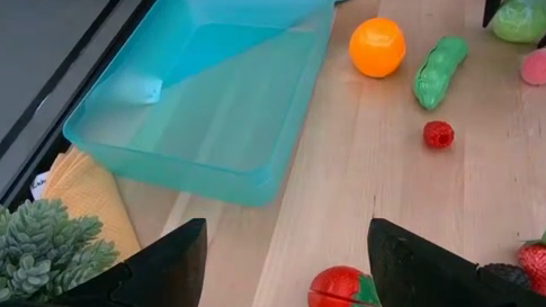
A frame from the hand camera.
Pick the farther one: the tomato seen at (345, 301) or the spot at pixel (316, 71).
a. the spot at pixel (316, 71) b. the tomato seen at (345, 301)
a.
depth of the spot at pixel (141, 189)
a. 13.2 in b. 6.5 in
a.
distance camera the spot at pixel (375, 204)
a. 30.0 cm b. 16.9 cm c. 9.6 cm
a.
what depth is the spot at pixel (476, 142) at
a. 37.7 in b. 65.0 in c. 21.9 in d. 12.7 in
d.
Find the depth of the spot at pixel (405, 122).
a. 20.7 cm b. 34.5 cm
b.
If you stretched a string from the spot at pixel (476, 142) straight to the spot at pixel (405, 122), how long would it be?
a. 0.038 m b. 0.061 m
b.
